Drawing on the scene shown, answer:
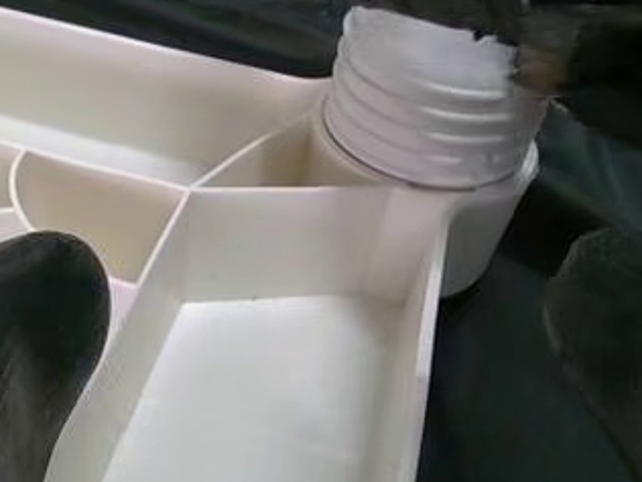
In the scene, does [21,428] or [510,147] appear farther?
[510,147]

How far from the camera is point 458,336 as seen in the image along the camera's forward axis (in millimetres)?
232

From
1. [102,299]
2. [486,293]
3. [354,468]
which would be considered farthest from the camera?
[486,293]

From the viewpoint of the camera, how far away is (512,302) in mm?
246

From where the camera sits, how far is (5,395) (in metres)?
0.070

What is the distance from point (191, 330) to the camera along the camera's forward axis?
203mm

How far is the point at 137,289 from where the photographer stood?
178mm

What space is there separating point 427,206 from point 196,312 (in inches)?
2.50

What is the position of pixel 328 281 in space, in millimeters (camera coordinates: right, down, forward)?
(1, 10, 216)

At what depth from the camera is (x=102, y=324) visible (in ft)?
0.325

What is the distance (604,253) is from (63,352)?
6.1 centimetres

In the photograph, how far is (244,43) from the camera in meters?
0.323

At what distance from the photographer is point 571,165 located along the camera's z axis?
0.957 feet

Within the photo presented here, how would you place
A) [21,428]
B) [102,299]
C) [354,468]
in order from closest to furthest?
[21,428] < [102,299] < [354,468]

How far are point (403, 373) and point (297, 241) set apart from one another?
0.043 m

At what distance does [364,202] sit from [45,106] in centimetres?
10.6

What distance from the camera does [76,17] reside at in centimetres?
31.6

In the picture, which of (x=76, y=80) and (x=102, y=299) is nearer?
(x=102, y=299)

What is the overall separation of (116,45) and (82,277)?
14.9 centimetres

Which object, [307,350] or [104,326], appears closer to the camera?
[104,326]

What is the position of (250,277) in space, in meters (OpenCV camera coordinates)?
(-0.018, 0.009, 0.210)

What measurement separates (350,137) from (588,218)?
0.106 meters

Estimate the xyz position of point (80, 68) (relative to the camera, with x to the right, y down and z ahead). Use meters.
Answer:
(-0.070, -0.050, 0.233)
